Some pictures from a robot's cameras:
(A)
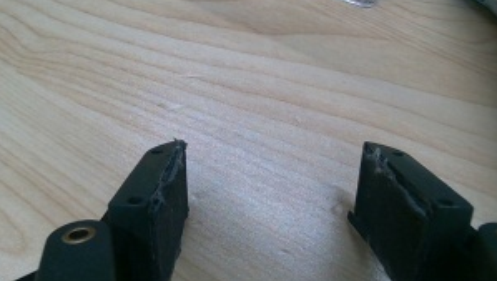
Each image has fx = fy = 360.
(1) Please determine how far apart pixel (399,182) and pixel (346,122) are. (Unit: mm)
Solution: ~51 millimeters.
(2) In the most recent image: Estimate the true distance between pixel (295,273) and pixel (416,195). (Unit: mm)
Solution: ~43 millimeters.
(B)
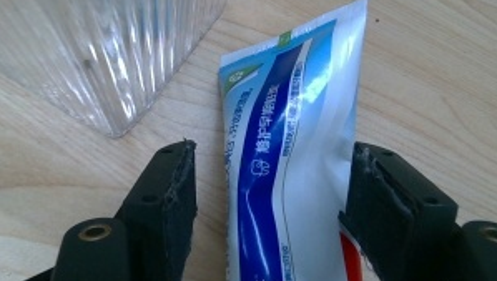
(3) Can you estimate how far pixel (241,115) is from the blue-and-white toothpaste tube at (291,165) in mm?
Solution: ~21 millimeters.
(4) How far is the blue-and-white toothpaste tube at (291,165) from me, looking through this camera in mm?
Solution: ~100 millimeters.
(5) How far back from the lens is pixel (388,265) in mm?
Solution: ~77 millimeters.
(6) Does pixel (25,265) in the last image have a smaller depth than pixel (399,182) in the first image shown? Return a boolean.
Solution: False
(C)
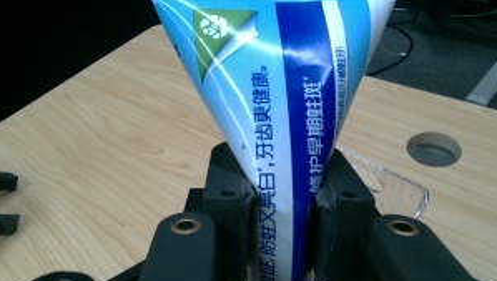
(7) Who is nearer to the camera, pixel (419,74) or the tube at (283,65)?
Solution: The tube at (283,65).
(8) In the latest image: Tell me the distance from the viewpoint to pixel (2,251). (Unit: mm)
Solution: ~368 millimeters.
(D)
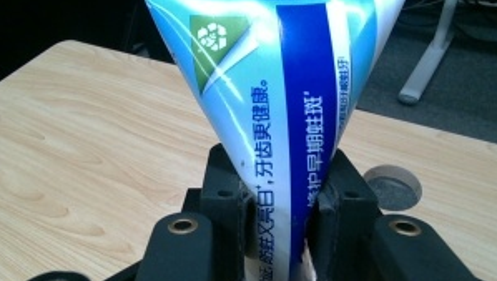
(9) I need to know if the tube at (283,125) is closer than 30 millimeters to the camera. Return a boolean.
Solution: False
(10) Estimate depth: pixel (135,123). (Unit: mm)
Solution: ~417 millimeters.
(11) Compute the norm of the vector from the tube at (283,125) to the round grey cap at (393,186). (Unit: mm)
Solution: ~273 millimeters.
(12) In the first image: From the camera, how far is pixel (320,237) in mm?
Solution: ~105 millimeters.
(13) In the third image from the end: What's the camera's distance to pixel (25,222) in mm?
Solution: ~113 millimeters.
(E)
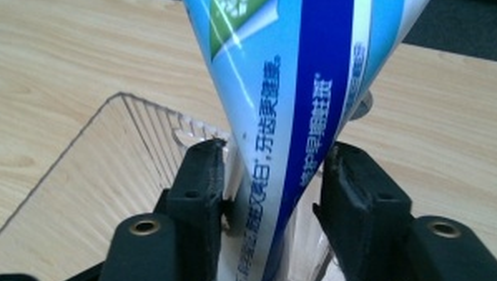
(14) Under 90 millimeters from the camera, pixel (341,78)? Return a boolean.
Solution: True
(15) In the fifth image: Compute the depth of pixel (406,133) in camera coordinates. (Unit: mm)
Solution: ~270 millimeters.
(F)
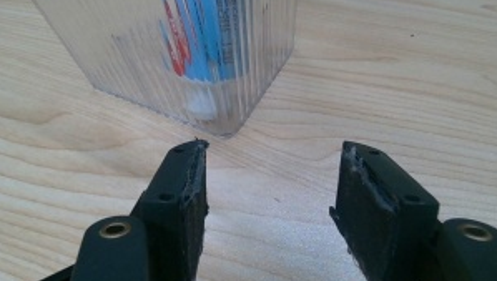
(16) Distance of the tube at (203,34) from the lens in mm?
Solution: ~130 millimeters.
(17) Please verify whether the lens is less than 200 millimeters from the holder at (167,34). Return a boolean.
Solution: True
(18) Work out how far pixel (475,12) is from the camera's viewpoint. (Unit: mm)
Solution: ~221 millimeters.
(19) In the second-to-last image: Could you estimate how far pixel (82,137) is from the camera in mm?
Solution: ~148 millimeters.
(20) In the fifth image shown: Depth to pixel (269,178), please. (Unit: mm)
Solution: ~69 millimeters.
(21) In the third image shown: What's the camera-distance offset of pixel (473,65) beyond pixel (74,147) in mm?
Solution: ~944 millimeters.
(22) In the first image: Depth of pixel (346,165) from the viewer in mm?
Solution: ~117 millimeters.
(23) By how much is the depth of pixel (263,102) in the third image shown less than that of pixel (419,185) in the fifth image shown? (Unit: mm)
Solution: 164 millimeters.
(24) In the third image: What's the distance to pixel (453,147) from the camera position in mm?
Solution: ~362 millimeters.
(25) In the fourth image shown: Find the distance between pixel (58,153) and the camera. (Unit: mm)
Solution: ~400 millimeters.
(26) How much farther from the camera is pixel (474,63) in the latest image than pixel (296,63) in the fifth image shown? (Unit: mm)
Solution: 133 millimeters.
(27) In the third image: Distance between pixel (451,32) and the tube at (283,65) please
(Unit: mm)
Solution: ~1818 millimeters.
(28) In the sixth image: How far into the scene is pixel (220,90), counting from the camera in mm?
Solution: ~155 millimeters.
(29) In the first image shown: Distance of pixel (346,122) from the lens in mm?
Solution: ~126 millimeters.
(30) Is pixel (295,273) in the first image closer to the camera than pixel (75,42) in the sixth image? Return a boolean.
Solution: True
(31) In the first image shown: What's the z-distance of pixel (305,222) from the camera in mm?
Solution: ~107 millimeters.
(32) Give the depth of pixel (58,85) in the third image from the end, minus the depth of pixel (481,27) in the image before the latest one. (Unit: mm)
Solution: -778 millimeters.
